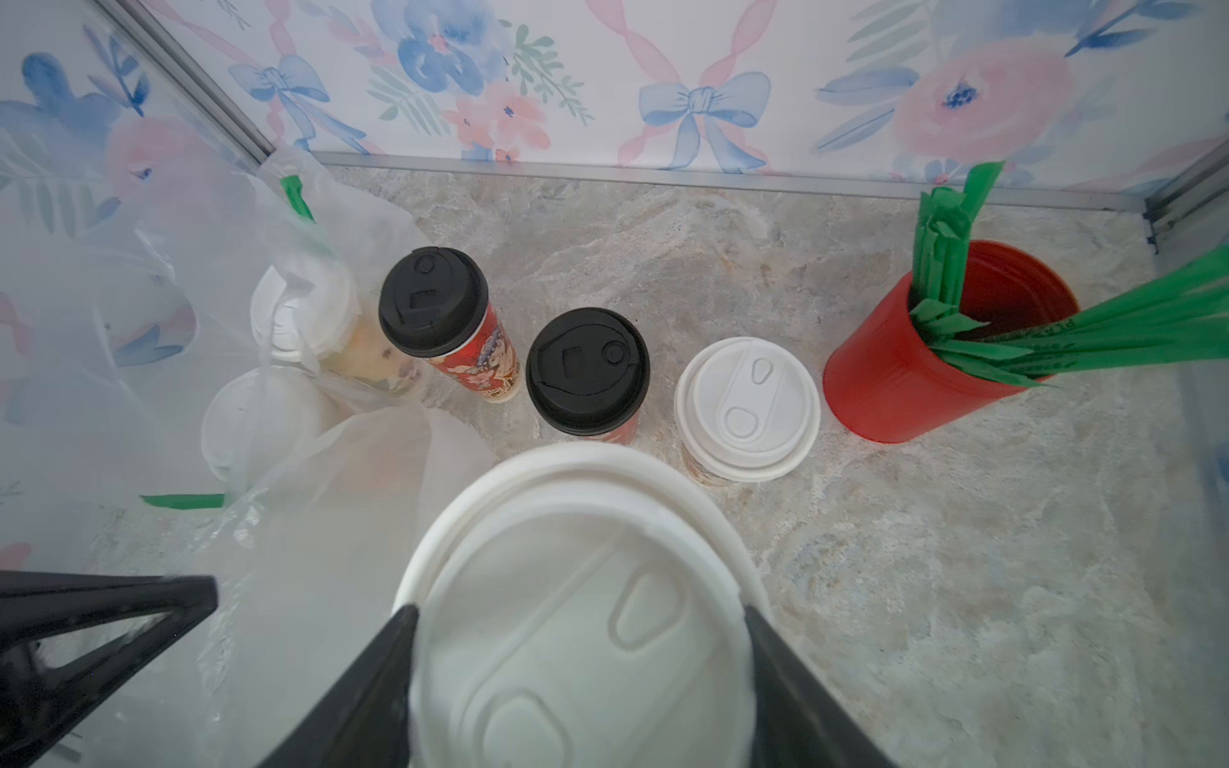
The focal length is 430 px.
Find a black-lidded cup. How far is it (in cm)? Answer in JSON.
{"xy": [586, 363], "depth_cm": 29.9}
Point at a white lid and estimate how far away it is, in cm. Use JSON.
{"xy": [744, 395], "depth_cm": 27.5}
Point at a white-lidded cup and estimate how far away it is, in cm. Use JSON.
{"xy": [301, 411], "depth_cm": 32.8}
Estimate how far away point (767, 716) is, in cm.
6.7
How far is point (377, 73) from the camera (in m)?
0.548
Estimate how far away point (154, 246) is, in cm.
30.3
